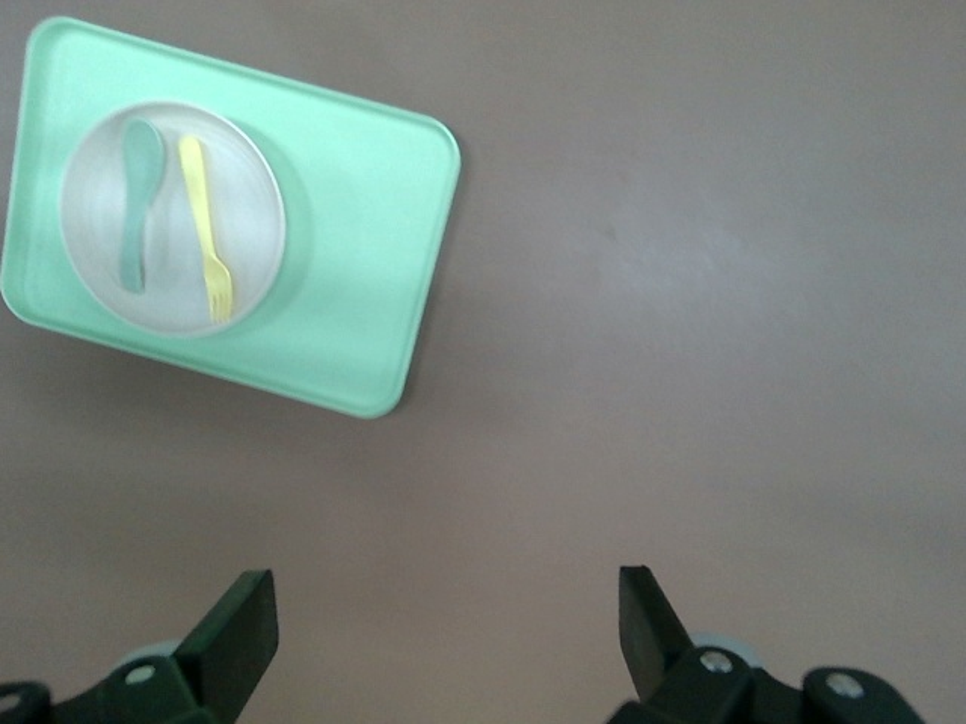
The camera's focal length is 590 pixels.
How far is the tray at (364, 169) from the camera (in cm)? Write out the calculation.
Real size ≈ 27.1 cm
Edge pixels: (175, 364), (256, 70)
Size in pixels = √((256 − 175)² + (364 − 70)²) = 305 px
Distance = focal length × real size ÷ size in pixels = 590 × 27.1 ÷ 305 = 52.4 cm
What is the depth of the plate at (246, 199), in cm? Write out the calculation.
Real size ≈ 19.7 cm
Edge pixels: (172, 103), (172, 334)
Size in pixels = 334 − 103 = 231 px
Distance = focal length × real size ÷ size in pixels = 590 × 19.7 ÷ 231 = 50.3 cm
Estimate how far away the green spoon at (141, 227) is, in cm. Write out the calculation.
Real size ≈ 14.7 cm
Edge pixels: (140, 292), (145, 120)
Size in pixels = √((145 − 140)² + (292 − 120)²) = 172 px
Distance = focal length × real size ÷ size in pixels = 590 × 14.7 ÷ 172 = 50.4 cm
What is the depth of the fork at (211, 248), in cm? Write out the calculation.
Real size ≈ 16.1 cm
Edge pixels: (189, 136), (225, 320)
Size in pixels = √((225 − 189)² + (320 − 136)²) = 187 px
Distance = focal length × real size ÷ size in pixels = 590 × 16.1 ÷ 187 = 50.8 cm
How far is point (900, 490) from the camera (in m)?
0.53
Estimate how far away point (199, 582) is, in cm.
57.7
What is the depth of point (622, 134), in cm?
49.3
